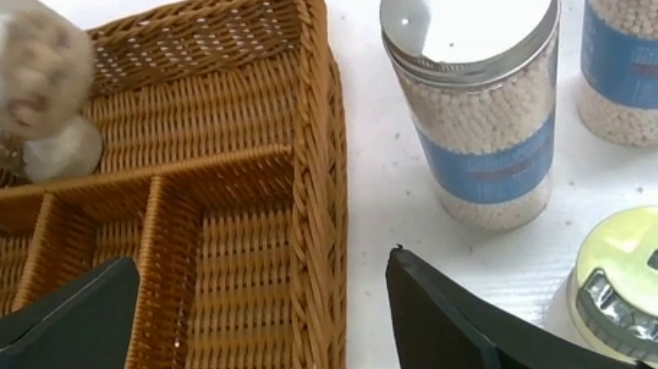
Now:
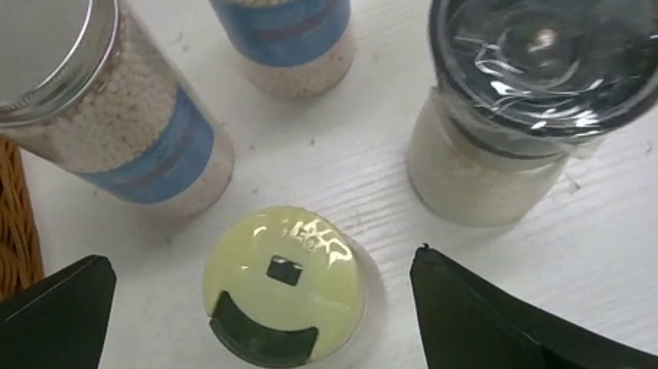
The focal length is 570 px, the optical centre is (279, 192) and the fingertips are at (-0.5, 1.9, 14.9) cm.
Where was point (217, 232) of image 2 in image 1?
[524, 250]
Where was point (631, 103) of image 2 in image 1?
out of view
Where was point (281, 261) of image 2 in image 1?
out of view
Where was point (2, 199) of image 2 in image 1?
[332, 177]
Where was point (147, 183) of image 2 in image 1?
[496, 179]
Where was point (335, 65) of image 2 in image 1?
out of view
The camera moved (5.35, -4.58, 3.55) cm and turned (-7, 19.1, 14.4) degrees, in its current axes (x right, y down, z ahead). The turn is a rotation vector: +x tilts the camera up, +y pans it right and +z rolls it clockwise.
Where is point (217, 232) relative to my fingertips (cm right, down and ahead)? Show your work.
In image 1: (524, 250)
Lens distortion: small
Corrected for the turn = (524, 250) rotated by (7, -19.1, -14.4) degrees = (320, 143)
Disparity in x = 320 - 217 = 103 px
Pixels from centre = 320 - 279 = 41 px
Depth = (focal length × move right - pixels from centre × move ahead) / disparity = (570 × 5.35 - 41 × 3.55) / 103 = (3049.5 - 145.55) / 103 = 2903.95 / 103 = 28.2 cm
Right of the camera = (x - centre x) × depth / focal length = (217 - 279) × 28.2 / 570 = -3.1 cm
Down from the camera = (y - centre y) × depth / focal length = (232 - 192) × 28.2 / 570 = 2.0 cm
From the fingertips = (right, down, depth) - fingertips = (-3.1, 2.0, 28.2) - (-0.5, 1.9, 14.9) = (-2.6, 0.1, 13.3) cm
If I closed now, would that point be between the fingertips? no
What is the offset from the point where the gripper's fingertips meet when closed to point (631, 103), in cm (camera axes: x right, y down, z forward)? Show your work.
In image 1: out of view, so can't triangulate
Depth ≈ 13.7 cm
Right of the camera ≈ 8.6 cm
Down from the camera ≈ -2.2 cm
From the fingertips = (right, down, depth) - fingertips = (8.6, -2.2, 13.7) - (-0.5, 1.9, 14.9) = (9.1, -4.1, -1.2) cm
If I closed now, would that point be between the fingertips? no
